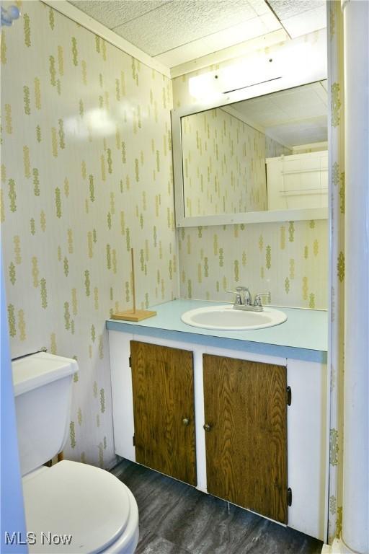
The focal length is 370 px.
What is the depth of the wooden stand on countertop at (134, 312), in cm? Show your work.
Edge pixels: (133, 249), (112, 319)
True span ≈ 38.2 cm
Span in pixels = √((133 - 112)² + (319 - 249)²) = 73 px
Distance from the camera = focal length × true span / span in pixels = 370 × 38.2 / 73 = 193.6 cm
